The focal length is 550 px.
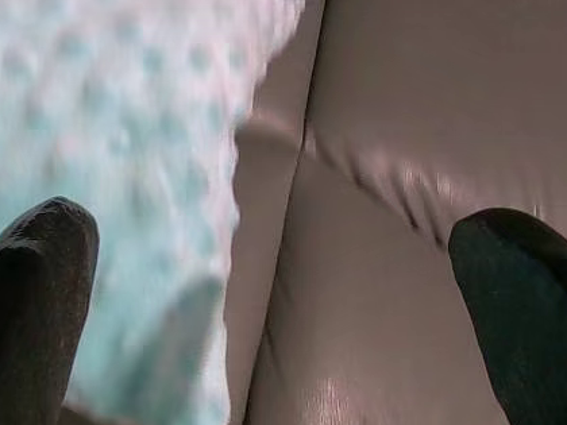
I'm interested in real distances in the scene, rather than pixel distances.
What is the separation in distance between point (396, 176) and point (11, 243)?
0.973 ft

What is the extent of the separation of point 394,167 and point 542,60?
0.551ft

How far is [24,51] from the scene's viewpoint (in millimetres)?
147

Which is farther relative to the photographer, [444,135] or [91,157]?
[444,135]

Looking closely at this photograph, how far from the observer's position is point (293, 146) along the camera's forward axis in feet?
1.089

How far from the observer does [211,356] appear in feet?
0.523

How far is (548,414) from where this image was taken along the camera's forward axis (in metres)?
0.081

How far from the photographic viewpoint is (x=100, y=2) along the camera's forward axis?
0.169 metres

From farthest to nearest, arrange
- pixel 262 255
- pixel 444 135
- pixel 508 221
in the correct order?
pixel 444 135 > pixel 262 255 > pixel 508 221

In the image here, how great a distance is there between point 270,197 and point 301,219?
0.021 meters

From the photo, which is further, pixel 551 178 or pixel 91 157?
pixel 551 178

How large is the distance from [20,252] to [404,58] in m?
0.353

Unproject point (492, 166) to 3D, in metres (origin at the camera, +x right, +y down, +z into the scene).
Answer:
(0.136, -0.031, 0.373)

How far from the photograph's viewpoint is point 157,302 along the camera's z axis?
0.151 meters

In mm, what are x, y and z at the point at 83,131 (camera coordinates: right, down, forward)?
(-55, -22, 146)

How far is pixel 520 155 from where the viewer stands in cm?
38.3

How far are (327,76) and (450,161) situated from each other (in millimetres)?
97

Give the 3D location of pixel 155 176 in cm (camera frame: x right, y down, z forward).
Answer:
(-3.7, -1.1, 15.6)

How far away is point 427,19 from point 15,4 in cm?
32.6

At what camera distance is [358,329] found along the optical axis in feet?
0.953

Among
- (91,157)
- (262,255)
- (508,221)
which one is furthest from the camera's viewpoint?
(262,255)

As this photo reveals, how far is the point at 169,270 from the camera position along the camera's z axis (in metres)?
0.152
